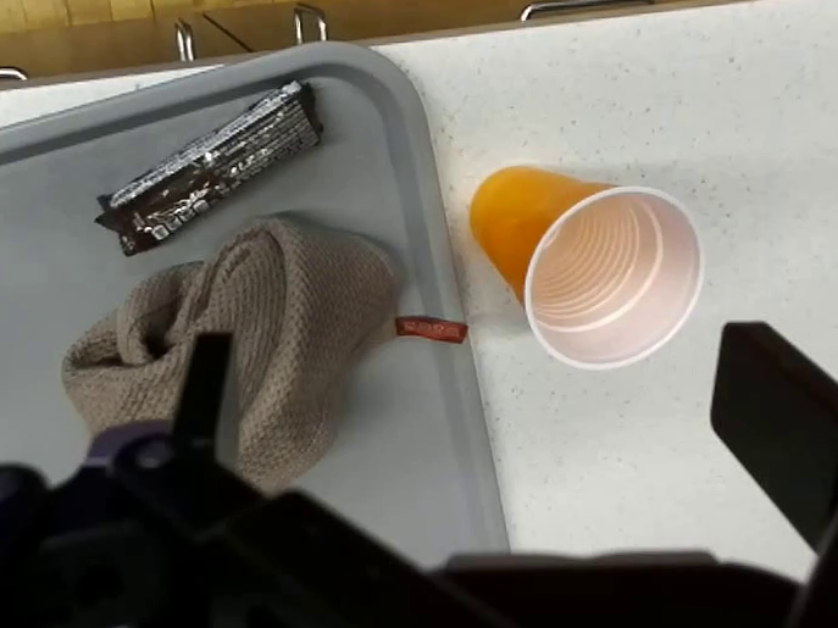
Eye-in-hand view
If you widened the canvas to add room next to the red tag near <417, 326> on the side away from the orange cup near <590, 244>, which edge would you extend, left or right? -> Left
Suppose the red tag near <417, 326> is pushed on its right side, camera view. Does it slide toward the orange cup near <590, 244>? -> No
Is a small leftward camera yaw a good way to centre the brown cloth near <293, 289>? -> Yes
